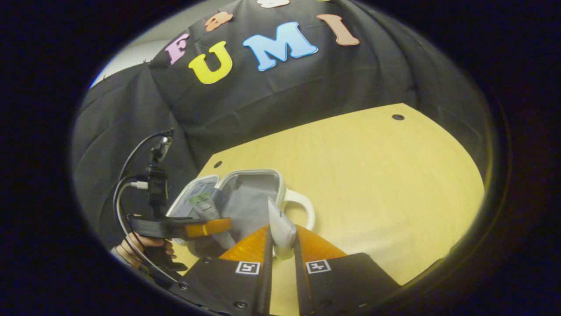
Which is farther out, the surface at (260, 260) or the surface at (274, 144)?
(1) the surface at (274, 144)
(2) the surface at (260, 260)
(1)
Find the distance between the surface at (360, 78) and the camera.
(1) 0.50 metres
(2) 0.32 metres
(1)
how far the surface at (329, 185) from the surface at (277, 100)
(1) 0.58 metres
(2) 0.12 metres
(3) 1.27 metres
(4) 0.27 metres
(1)
